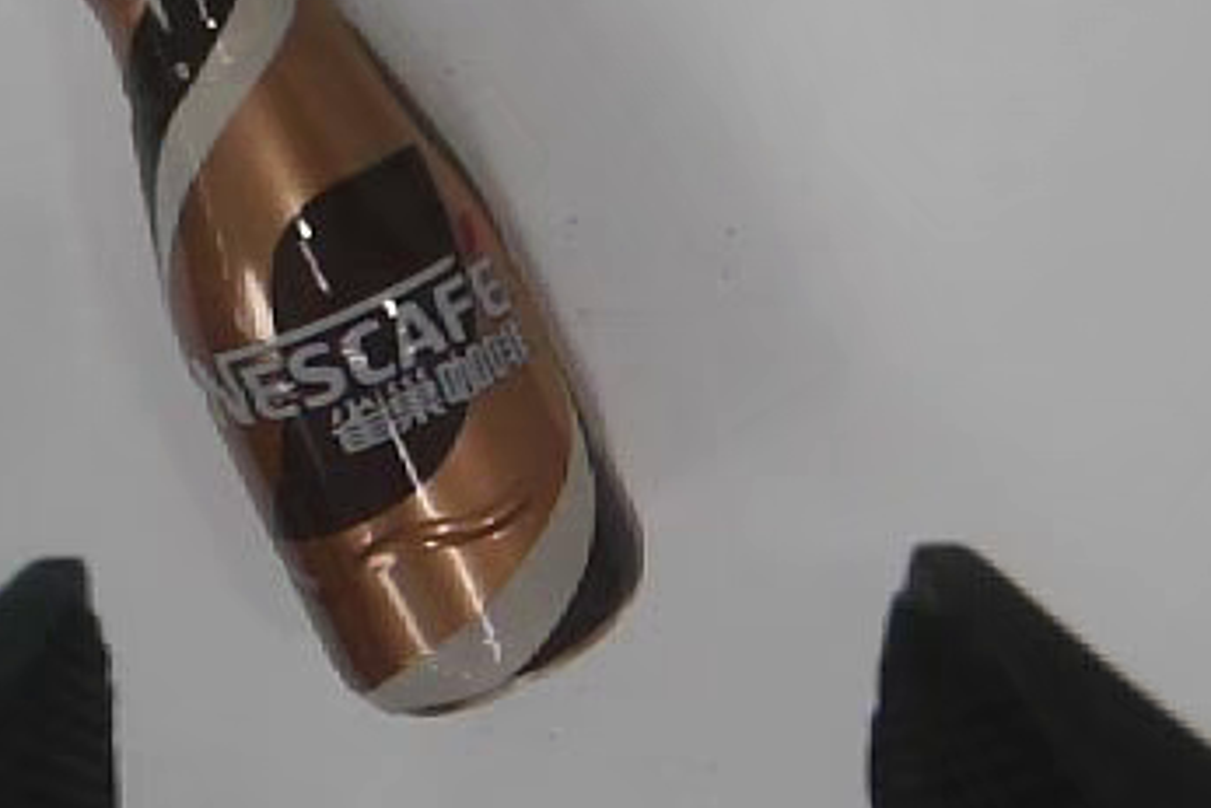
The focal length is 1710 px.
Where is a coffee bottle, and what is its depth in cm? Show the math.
Location: (372, 351)
Opposite edges: (161, 273), (438, 137)
Apparent size = sqrt((438 - 161)^2 + (273 - 137)^2) = 309 px
True size ≈ 4.9 cm
Depth = focal length * true size / apparent size = 1710 * 4.9 / 309 = 27.1 cm
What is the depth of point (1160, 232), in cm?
32.7
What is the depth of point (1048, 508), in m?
0.333
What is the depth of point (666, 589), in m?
0.330
